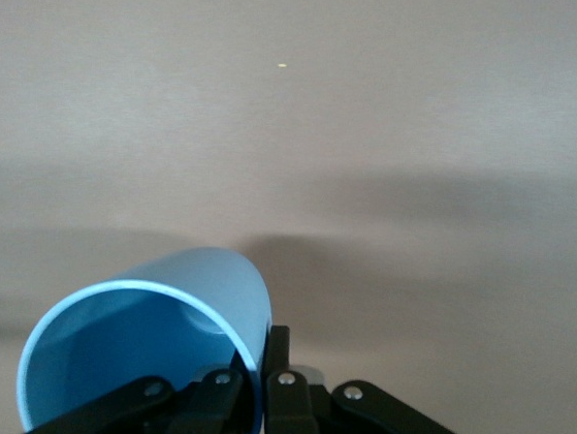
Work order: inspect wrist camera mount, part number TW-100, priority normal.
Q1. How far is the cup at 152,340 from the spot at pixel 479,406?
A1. 23.4cm

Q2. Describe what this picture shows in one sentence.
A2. A black gripper has its fingers at the rim of a light blue cup tilted with its open end toward the camera, above a plain greyish surface with soft shadows.

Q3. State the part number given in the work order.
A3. TW-100

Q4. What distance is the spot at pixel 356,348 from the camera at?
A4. 27.8cm

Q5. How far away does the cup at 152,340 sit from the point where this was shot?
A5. 18.6cm

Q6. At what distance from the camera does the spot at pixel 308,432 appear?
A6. 8.9cm

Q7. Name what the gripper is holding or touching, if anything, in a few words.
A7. A light blue cup

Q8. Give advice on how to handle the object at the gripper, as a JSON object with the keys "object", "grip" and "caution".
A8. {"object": "blue cup", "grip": "pinch the wall with one finger inside and one outside", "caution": "use gentle force so the wall does not bend or slip"}

